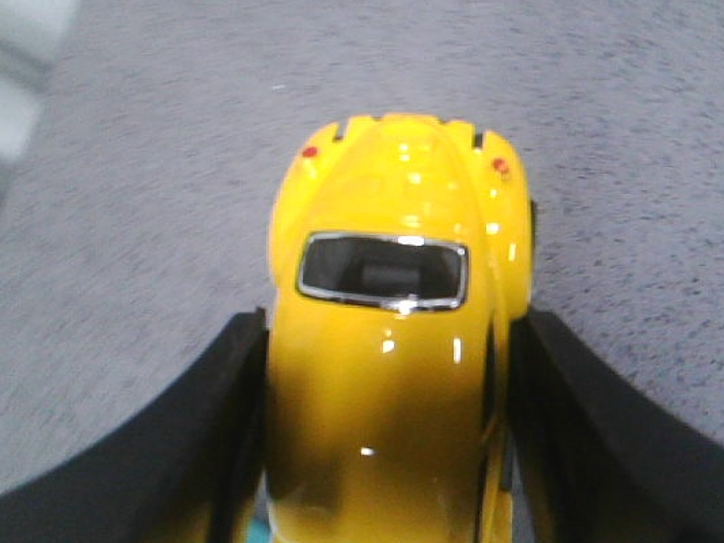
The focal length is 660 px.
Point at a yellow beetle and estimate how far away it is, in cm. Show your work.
Pixel: (401, 246)
Opposite edges: (270, 335), (507, 339)
Size in pixels = sqrt((507 - 270)^2 + (339 - 335)^2) = 237 px
Physical size: about 3.9 cm
Depth = focal length * physical size / size in pixels = 660 * 3.9 / 237 = 10.9 cm
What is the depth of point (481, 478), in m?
0.105
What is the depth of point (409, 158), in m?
0.116
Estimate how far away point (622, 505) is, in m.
0.070
